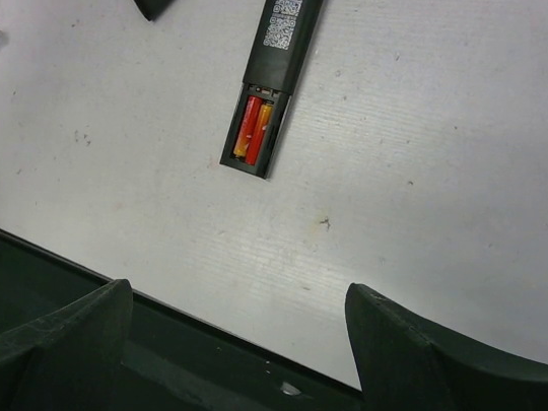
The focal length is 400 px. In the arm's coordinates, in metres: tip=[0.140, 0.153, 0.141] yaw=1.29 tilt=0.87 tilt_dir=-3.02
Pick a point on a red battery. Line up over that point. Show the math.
Red battery: at (254, 101)
Going straight down, the gripper lands at: (327, 251)
Error right in the image ≈ -0.051 m
Error up in the image ≈ 0.104 m
Image right, in the arm's axes = (cos(yaw), sin(yaw)) = (cos(1.29), sin(1.29)) = (0.277, 0.961)
Image up, in the arm's axes = (-sin(yaw), cos(yaw)) = (-0.961, 0.277)
Move = error right × image right + error up × image up = -0.051 × (0.277, 0.961) + 0.104 × (-0.961, 0.277) = (-0.114, -0.020) m
Goal = tip + move = (0.140, 0.153) + (-0.114, -0.020) = (0.026, 0.133) m
Length of the move = √((-0.114)² + (-0.020)²) = 0.116 m
Lined up to begin with (within 0.02 m)? 0.116 ≥ 0.02, so no
